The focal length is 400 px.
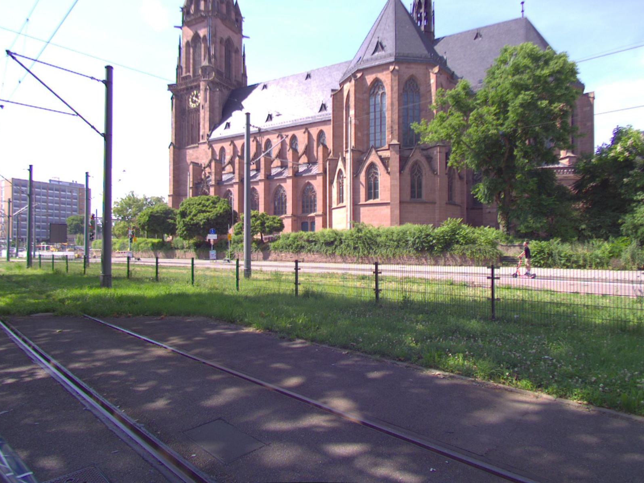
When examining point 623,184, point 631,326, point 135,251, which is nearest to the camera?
point 631,326

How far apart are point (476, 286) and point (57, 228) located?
68.7 metres

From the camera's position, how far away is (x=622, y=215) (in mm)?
29388

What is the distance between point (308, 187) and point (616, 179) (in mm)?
36151

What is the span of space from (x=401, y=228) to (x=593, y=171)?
1608 centimetres

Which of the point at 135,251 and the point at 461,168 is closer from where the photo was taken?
the point at 461,168

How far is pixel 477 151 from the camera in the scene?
3242 cm

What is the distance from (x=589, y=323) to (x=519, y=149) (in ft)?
86.6

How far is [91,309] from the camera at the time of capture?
904 centimetres

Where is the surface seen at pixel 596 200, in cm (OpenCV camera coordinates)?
(2228, -322, 3327)

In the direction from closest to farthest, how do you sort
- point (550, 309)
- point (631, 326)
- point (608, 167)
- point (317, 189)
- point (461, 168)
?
point (631, 326)
point (550, 309)
point (608, 167)
point (461, 168)
point (317, 189)

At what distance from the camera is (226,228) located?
49126 millimetres

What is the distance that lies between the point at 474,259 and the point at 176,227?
1687 inches

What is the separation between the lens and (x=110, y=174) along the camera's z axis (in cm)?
1360

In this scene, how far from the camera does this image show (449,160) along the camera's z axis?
1697 inches

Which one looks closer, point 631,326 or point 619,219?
point 631,326

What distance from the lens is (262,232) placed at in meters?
43.4

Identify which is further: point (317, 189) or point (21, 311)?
point (317, 189)

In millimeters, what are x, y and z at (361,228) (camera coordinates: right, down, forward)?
(3582, -1134, 36332)

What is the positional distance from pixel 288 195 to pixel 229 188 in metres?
12.4

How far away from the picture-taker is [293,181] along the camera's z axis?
58655 millimetres

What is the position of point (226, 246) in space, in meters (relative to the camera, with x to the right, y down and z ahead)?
(-11.70, 0.55, 48.52)

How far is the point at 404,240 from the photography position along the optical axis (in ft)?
108
